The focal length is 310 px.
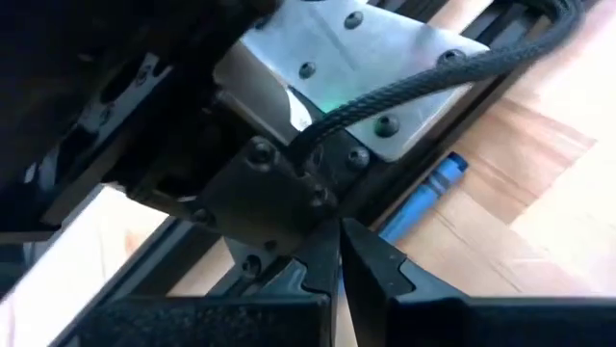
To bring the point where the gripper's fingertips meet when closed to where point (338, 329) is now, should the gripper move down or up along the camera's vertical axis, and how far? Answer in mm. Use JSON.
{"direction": "down", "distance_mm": 37}

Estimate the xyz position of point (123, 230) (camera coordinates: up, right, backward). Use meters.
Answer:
(-0.038, -0.131, -0.216)

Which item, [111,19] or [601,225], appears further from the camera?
[601,225]

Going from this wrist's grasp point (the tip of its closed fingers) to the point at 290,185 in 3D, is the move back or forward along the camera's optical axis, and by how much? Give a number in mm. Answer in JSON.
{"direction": "back", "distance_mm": 26}

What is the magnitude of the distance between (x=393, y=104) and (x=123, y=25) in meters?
0.06

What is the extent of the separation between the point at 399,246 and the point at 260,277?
0.172 feet

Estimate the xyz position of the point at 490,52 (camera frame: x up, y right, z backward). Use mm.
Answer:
(29, 43, -74)

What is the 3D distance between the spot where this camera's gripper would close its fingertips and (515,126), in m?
0.07

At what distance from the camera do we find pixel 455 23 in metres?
0.13

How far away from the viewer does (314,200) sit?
9.4 centimetres

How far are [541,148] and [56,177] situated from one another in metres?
0.14

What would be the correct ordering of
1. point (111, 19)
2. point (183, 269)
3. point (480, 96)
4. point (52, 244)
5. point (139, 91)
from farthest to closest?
1. point (52, 244)
2. point (183, 269)
3. point (480, 96)
4. point (139, 91)
5. point (111, 19)

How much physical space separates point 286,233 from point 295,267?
28 mm

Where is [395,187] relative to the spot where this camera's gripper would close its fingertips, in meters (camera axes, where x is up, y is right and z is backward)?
(0.015, 0.020, -0.002)

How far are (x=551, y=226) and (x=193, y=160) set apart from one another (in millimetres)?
104

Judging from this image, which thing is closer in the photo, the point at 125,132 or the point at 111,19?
the point at 111,19

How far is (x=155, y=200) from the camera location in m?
0.07

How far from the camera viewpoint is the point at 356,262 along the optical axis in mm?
81

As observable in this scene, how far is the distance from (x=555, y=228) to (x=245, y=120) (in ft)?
0.31

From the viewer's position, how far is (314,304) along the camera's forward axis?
0.04m

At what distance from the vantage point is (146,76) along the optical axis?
0.07 m

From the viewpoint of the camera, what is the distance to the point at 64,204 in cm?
7.4

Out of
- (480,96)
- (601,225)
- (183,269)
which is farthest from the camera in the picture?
(183,269)

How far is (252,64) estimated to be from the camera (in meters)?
0.08

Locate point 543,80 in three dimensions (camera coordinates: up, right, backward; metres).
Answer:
(0.035, 0.084, -0.112)

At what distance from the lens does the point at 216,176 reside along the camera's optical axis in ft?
0.25

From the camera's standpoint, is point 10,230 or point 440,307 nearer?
point 440,307
